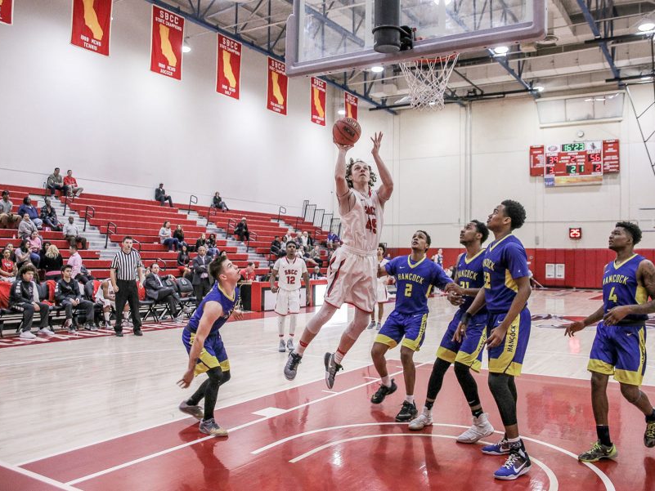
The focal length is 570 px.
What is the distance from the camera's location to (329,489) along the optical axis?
3493 millimetres

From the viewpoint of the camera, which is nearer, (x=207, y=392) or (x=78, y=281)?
(x=207, y=392)

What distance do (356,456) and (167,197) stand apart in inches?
660

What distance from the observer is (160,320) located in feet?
42.3

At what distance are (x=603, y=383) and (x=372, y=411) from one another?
2.10 m

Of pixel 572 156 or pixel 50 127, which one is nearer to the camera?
pixel 50 127

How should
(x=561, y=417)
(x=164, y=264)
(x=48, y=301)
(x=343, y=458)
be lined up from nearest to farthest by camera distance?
(x=343, y=458) < (x=561, y=417) < (x=48, y=301) < (x=164, y=264)

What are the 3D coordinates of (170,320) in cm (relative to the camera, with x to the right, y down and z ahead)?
(-362, 173, 1299)

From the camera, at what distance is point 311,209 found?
26552 millimetres

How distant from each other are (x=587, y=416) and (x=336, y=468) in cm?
275

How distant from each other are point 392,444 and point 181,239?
13420 millimetres

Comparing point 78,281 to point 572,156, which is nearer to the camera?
point 78,281

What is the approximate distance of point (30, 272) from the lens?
9976mm

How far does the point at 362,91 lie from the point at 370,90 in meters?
0.95

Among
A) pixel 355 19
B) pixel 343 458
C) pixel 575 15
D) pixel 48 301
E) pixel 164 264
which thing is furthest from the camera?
pixel 575 15

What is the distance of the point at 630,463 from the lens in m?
4.05

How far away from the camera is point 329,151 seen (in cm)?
2790

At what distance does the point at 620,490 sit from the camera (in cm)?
355

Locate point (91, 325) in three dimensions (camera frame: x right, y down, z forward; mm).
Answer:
(-4705, 1600, 11230)

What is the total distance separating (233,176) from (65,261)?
10.2 metres

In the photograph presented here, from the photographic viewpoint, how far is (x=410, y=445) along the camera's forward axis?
4396 millimetres

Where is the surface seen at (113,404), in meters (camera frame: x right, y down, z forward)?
(-2.10, 1.57, 5.53)

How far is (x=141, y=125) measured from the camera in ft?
62.8
